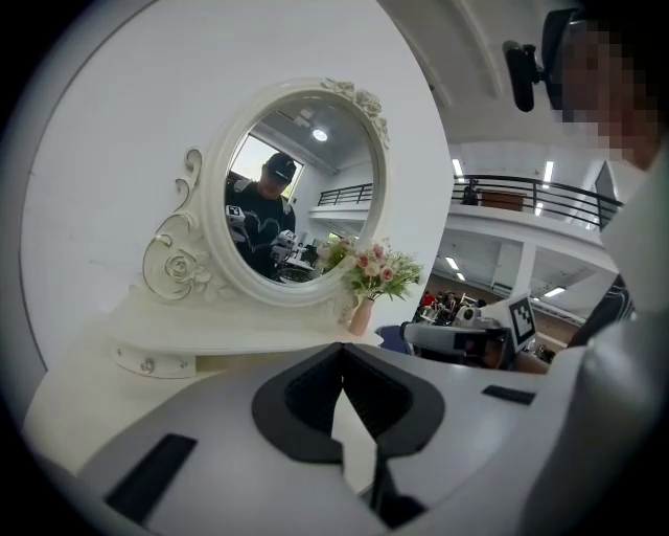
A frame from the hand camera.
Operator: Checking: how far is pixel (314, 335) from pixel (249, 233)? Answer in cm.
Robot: 31.7
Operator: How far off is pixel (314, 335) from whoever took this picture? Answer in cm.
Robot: 42.2
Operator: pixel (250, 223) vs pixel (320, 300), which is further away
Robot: pixel (320, 300)
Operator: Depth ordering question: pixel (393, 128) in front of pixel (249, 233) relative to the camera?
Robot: No
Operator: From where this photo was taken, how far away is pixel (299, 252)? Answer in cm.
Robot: 44.6
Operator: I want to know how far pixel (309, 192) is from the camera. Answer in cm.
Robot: 41.4
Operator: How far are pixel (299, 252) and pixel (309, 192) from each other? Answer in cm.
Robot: 17.5
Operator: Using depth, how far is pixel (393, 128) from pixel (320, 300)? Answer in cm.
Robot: 68.5
